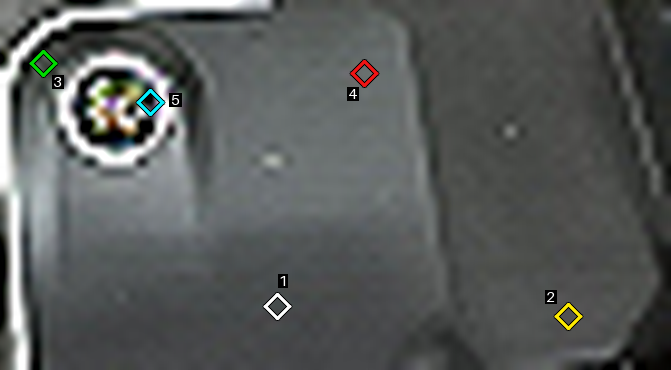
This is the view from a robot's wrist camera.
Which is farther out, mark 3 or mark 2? mark 2
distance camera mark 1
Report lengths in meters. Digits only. 0.445
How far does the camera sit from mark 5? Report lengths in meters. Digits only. 0.426
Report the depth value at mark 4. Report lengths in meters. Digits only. 0.487
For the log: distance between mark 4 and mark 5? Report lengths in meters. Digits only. 0.125
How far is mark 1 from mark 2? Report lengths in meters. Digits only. 0.195
